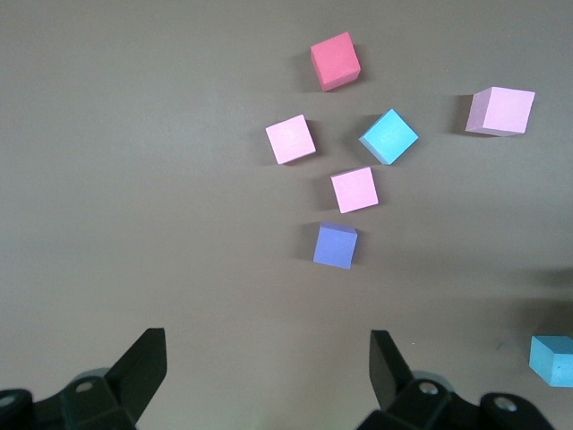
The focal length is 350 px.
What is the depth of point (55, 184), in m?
0.652
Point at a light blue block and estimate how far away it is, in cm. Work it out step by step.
Location: (551, 351)
Endpoints: (551, 336), (551, 385)
Apparent span = 385 - 336 = 49 px
Physical span ≈ 8.2 cm
Depth = focal length * physical span / apparent span = 350 * 8.2 / 49 = 58.6 cm
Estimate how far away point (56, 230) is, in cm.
66.7
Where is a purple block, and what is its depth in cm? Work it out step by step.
Location: (500, 111)
Endpoints: (496, 135), (503, 87)
Apparent span = sqrt((503 - 496)^2 + (135 - 87)^2) = 49 px
Physical span ≈ 7.0 cm
Depth = focal length * physical span / apparent span = 350 * 7.0 / 49 = 50.0 cm
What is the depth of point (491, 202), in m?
0.595
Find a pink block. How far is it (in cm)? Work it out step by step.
Location: (333, 55)
Endpoints: (327, 40), (343, 83)
Apparent span = sqrt((343 - 327)^2 + (83 - 40)^2) = 46 px
Physical span ≈ 6.8 cm
Depth = focal length * physical span / apparent span = 350 * 6.8 / 46 = 51.7 cm
